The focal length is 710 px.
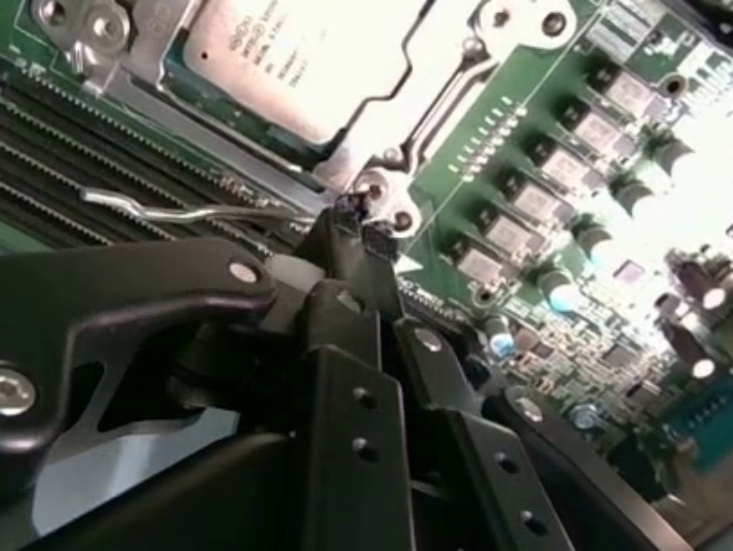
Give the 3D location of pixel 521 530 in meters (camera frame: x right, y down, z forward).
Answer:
(0.017, 0.029, 0.082)

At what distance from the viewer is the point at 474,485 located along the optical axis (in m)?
0.087

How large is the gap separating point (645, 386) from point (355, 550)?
0.541 feet

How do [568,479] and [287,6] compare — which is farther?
[287,6]

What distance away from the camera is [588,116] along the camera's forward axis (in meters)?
0.164

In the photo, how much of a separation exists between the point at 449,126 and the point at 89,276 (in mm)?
99

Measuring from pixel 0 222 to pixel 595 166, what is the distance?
0.148 metres

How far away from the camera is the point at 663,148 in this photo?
0.576 ft

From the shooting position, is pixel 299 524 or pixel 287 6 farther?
pixel 287 6

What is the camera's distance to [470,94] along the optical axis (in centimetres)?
16.2

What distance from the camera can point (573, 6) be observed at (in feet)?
0.522

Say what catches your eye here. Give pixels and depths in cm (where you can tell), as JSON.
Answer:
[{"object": "thin wire locking lever", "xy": [179, 216]}, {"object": "cpu cover", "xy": [505, 15], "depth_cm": 15.5}]

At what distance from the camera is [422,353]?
0.399 ft

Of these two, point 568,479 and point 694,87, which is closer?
point 568,479

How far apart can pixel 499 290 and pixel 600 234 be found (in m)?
0.029

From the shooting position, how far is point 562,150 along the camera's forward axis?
16.8cm

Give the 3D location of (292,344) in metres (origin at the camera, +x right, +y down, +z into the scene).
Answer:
(-0.012, 0.011, 0.111)

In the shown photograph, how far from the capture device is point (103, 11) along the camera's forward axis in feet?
0.481
